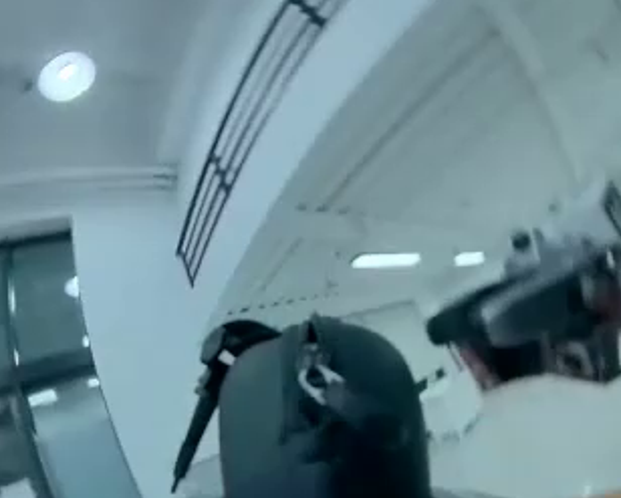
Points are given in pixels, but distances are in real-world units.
What is the Euclidean distance between the spot at column 507, row 152 and the spot at column 142, row 329?
roughly 4.0 metres
Which is the more faraway one, the spot at column 507, row 152 or the spot at column 148, row 178?
the spot at column 148, row 178
Measure the spot at column 319, row 148 to the spot at column 351, row 81, straight line.
roughly 0.4 metres
Is it the spot at column 519, row 446 or the spot at column 319, row 148 that's closer to the camera?
the spot at column 319, row 148
Which is at less depth: the spot at column 63, row 287 or the spot at column 351, row 81?
the spot at column 351, row 81
